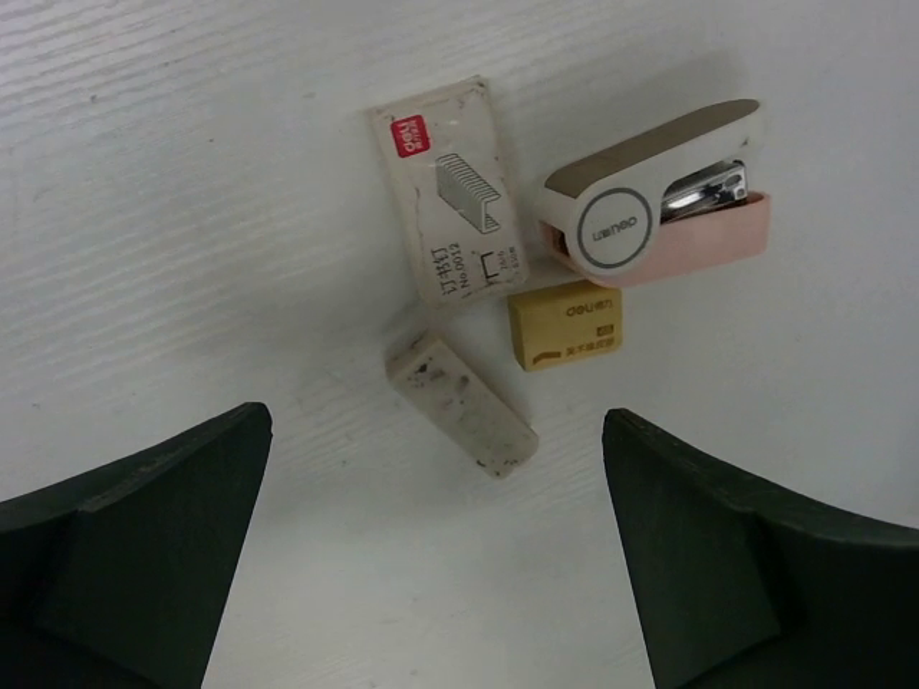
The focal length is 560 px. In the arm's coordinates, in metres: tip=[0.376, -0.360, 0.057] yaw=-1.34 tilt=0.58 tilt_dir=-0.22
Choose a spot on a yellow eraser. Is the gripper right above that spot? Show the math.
Yellow eraser: pixel (566, 323)
Going straight down, the gripper lands at: (418, 389)
Error right in the image ≈ 0.043 m
Error up in the image ≈ 0.018 m
Image right, in the arm's axes = (cos(yaw), sin(yaw)) = (cos(-1.34), sin(-1.34)) = (0.229, -0.973)
Image up, in the arm's axes = (-sin(yaw), cos(yaw)) = (0.973, 0.229)
Move = error right × image right + error up × image up = 0.043 × (0.229, -0.973) + 0.018 × (0.973, 0.229) = (0.027, -0.038) m
Goal = tip + move = (0.376, -0.360) + (0.027, -0.038) = (0.403, -0.398) m
Distance to move = √(0.027² + (-0.038)²) = 0.047 m
Lined up (within 0.02 m)? 0.047 ≥ 0.02, so no
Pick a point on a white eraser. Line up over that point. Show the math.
White eraser: pixel (428, 373)
Going straight down, the gripper lands at: (418, 389)
Error right in the image ≈ 0.003 m
Error up in the image ≈ 0.004 m
Image right, in the arm's axes = (cos(yaw), sin(yaw)) = (cos(-1.34), sin(-1.34)) = (0.229, -0.973)
Image up, in the arm's axes = (-sin(yaw), cos(yaw)) = (0.973, 0.229)
Move = error right × image right + error up × image up = 0.003 × (0.229, -0.973) + 0.004 × (0.973, 0.229) = (0.005, -0.002) m
Goal = tip + move = (0.376, -0.360) + (0.005, -0.002) = (0.381, -0.362) m
Distance to move = √(0.005² + (-0.002)²) = 0.005 m
Lined up to begin with (within 0.02 m)? 0.005 < 0.02, so yes
